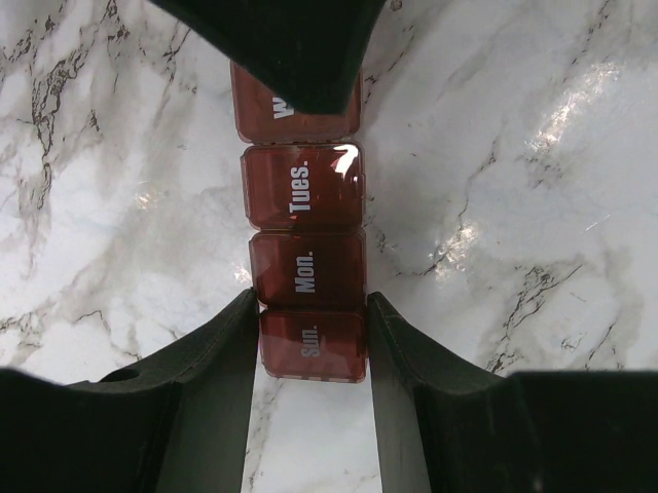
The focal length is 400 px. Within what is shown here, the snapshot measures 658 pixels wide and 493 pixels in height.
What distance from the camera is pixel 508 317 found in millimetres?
156

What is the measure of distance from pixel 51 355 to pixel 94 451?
180 mm

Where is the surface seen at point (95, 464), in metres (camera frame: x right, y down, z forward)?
(-0.030, 0.027, 0.050)

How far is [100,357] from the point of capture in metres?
0.19

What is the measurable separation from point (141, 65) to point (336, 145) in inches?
3.32

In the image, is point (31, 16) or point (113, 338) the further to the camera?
point (113, 338)

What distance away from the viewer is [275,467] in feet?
0.64

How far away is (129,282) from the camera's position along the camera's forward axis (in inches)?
6.90

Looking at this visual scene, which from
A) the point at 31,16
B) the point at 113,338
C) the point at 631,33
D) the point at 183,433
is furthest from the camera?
the point at 113,338

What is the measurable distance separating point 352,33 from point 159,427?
80 mm

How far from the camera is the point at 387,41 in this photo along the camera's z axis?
0.13m

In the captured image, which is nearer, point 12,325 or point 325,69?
point 325,69

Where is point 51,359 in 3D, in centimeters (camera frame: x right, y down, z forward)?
(-13.7, 5.3, 19.4)

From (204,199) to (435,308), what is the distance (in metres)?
0.10

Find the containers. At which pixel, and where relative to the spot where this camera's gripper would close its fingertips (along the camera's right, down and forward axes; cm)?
[309,267], offset (-0.1, -1.3, -1.5)

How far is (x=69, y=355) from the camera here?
0.630 ft

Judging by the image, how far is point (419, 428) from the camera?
2.49 inches

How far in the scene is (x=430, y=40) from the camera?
0.13 metres
